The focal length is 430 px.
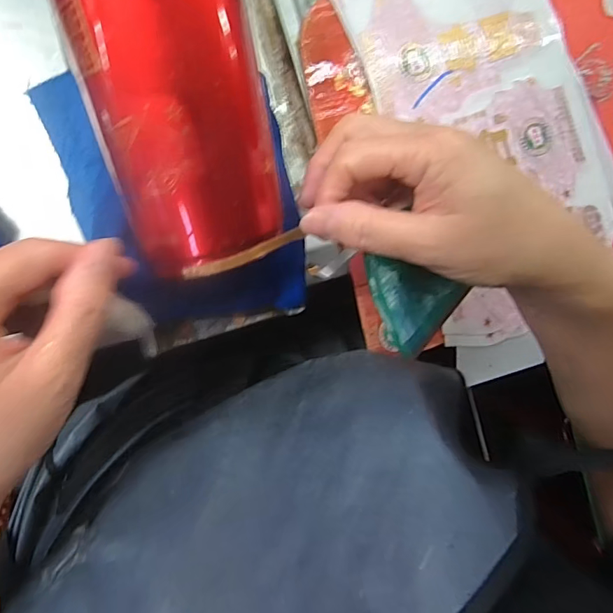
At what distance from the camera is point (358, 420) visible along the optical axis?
243mm

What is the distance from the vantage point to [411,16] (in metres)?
0.297

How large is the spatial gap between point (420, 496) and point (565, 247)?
0.126 metres

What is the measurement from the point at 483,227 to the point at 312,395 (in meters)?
0.136

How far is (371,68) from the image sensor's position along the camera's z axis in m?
0.292

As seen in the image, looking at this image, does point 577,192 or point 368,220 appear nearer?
point 368,220

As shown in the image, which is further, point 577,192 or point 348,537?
point 577,192

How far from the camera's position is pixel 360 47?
288 mm

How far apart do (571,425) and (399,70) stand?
0.272 meters

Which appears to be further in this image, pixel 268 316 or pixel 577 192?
pixel 577 192

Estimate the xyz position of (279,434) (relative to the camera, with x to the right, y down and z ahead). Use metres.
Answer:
(-0.017, 0.070, 0.252)

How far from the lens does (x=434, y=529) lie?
0.203 metres

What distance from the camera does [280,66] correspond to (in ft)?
0.935

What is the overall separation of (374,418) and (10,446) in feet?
0.554

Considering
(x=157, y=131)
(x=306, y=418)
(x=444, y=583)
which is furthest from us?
(x=306, y=418)

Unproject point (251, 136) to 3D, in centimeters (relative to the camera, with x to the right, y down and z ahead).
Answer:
(-2.7, -8.2, 19.6)

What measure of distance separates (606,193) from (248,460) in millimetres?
338

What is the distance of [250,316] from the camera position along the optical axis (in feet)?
0.917

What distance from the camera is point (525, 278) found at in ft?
0.673

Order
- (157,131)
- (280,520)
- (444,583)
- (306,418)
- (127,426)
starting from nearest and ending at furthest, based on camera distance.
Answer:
(157,131)
(444,583)
(280,520)
(306,418)
(127,426)

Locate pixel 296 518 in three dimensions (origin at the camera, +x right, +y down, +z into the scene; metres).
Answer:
(-0.007, 0.096, 0.214)

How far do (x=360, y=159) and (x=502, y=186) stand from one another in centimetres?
6.0

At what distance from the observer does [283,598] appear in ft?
0.621
